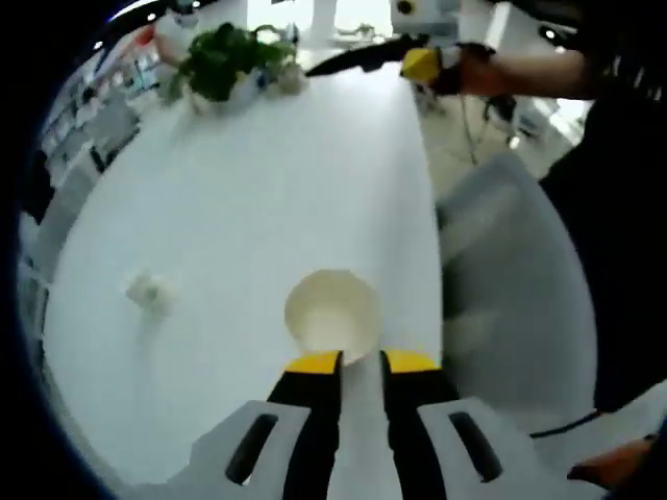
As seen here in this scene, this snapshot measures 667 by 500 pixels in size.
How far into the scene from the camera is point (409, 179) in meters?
0.389

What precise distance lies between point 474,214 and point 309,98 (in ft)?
1.931

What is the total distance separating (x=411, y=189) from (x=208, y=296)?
1.213 feet

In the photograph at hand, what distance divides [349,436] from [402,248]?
10.26 inches

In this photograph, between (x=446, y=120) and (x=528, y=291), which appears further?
(x=446, y=120)

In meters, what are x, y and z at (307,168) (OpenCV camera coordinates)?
(-0.091, -0.163, 0.380)

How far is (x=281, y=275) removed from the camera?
10.95 inches

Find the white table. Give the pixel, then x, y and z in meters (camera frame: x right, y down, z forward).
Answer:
[240, 208], at (-0.193, -0.079, 0.325)

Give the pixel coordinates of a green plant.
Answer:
(224, 65)

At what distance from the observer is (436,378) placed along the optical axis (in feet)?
0.252

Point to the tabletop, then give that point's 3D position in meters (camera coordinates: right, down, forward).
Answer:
(261,198), at (-0.161, -0.097, 0.338)

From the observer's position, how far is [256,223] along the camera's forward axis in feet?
1.029

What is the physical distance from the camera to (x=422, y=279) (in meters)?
0.294

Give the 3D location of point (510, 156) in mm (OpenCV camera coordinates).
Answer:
(232, -151, 252)

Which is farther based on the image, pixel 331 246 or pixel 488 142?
pixel 488 142

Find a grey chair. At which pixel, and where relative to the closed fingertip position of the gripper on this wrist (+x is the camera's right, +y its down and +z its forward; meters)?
(516, 302), offset (0.208, 0.009, 0.104)

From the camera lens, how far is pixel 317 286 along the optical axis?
0.167 metres

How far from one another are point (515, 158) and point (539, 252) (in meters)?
0.146

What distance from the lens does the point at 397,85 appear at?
68.4cm

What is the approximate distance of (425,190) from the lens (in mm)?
380

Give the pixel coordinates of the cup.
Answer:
(334, 315)

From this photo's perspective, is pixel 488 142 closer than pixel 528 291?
No
